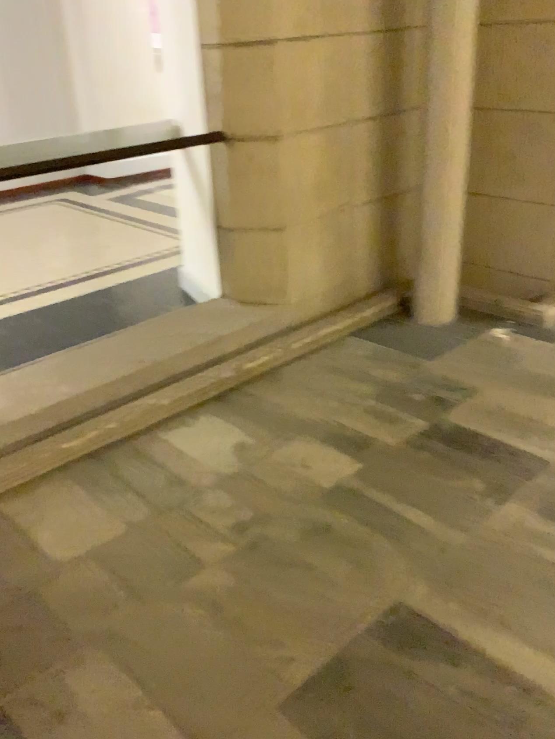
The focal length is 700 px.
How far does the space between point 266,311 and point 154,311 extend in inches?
37.9

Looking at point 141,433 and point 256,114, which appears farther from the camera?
point 256,114

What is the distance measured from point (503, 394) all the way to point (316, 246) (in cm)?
118

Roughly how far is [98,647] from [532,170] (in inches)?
116

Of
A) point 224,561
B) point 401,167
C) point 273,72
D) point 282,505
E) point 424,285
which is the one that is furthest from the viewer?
point 401,167

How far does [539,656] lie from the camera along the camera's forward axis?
1.66m

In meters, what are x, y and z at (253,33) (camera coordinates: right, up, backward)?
(-0.10, 1.43, -2.94)

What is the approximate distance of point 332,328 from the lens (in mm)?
3439

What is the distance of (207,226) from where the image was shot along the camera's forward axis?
12.5ft

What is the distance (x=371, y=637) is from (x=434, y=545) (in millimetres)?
395

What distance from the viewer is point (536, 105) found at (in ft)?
11.0

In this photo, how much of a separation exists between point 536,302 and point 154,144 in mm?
2060

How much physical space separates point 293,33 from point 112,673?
101 inches

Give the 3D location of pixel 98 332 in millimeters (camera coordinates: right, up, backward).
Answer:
(-1017, 215, -3977)

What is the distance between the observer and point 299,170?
3.20 m

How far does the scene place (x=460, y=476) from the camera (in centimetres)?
233

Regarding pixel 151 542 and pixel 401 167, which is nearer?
pixel 151 542

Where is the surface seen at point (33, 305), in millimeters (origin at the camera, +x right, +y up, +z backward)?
(-1422, 373, -4057)

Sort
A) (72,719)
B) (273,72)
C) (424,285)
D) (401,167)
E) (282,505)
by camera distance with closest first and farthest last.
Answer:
1. (72,719)
2. (282,505)
3. (273,72)
4. (424,285)
5. (401,167)

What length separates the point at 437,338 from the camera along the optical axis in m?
3.31

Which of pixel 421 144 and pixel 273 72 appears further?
pixel 421 144

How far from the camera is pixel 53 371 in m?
2.92

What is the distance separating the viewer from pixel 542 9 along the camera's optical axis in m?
3.19
